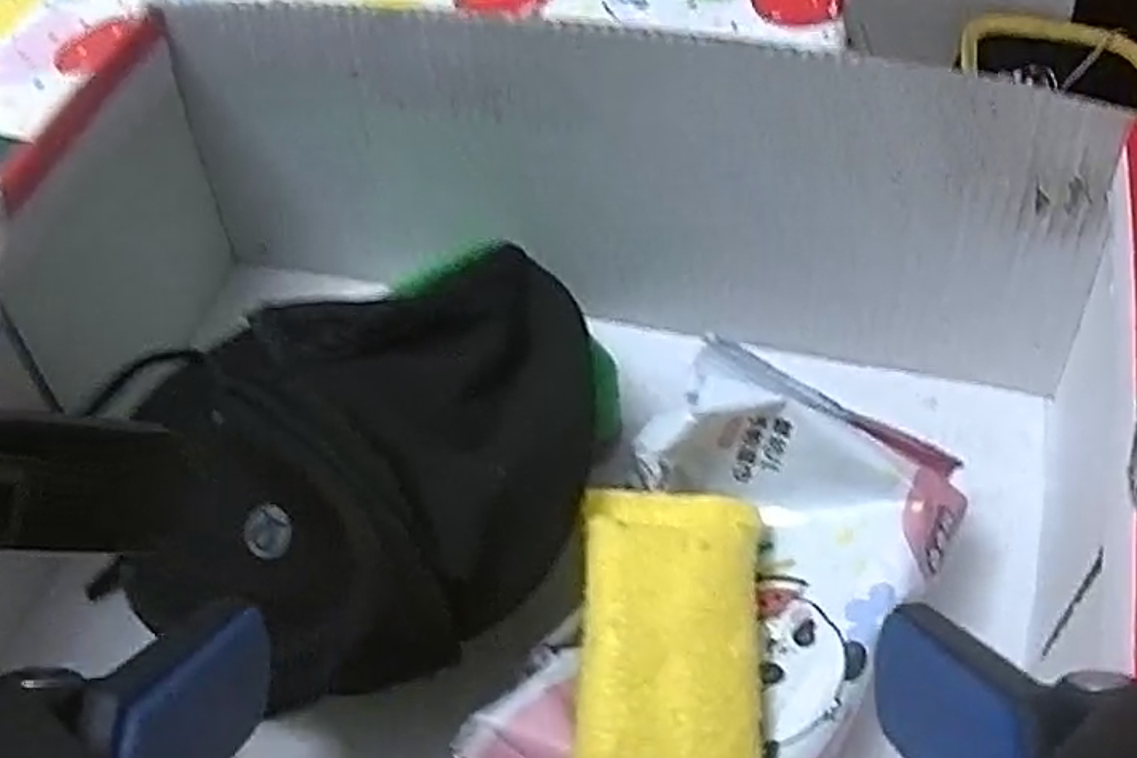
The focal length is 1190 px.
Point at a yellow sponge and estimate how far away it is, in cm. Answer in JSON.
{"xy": [668, 691], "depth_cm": 24.3}
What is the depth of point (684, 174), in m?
0.318
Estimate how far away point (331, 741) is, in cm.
28.1
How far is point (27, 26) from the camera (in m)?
0.527
